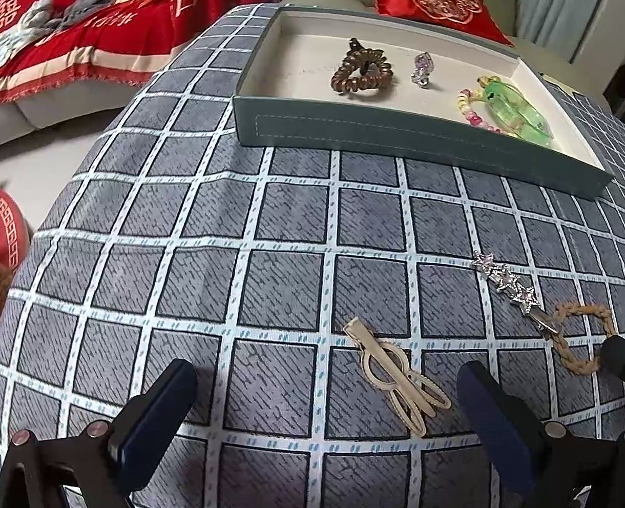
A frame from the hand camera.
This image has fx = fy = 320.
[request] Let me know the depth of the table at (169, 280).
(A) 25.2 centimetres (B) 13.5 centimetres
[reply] B
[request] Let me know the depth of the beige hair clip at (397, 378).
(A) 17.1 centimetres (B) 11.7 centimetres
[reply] B
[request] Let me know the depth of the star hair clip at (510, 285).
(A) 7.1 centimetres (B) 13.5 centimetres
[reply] B
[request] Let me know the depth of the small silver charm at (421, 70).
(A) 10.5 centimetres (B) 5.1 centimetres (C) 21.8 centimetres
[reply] C
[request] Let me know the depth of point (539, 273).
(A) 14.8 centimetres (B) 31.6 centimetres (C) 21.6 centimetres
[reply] A
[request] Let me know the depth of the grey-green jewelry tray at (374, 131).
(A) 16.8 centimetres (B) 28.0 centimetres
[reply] A
